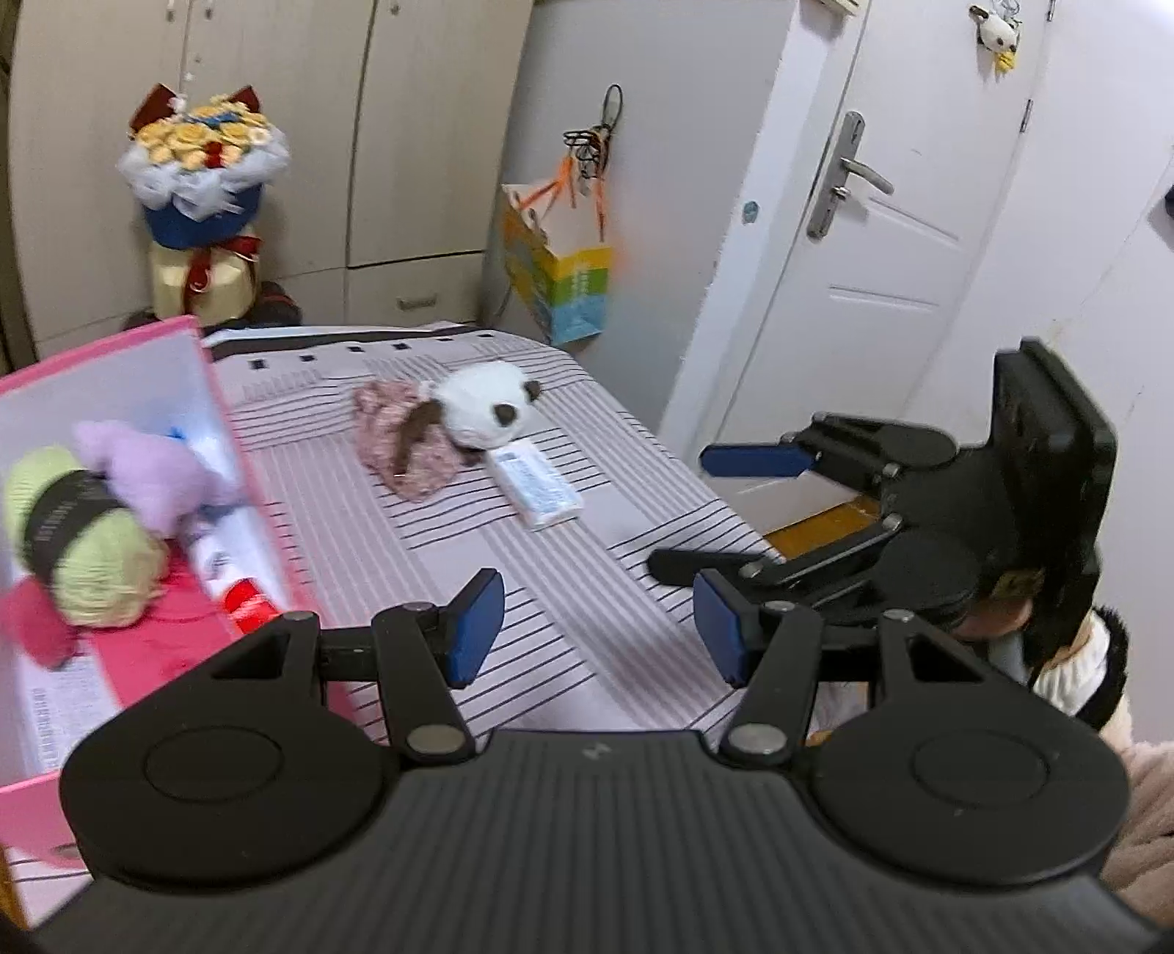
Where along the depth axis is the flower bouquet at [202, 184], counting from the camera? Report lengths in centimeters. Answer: ~51.7 centimeters.
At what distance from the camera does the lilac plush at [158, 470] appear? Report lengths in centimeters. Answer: ~23.0 centimeters.
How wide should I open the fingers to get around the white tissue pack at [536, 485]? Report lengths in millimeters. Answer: ~44 millimeters.
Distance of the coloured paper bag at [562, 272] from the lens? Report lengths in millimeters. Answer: ~825 millimeters.
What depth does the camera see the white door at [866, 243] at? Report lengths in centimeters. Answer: ~86.4 centimeters.
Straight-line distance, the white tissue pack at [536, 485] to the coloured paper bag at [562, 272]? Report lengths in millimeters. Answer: ~522 millimeters.
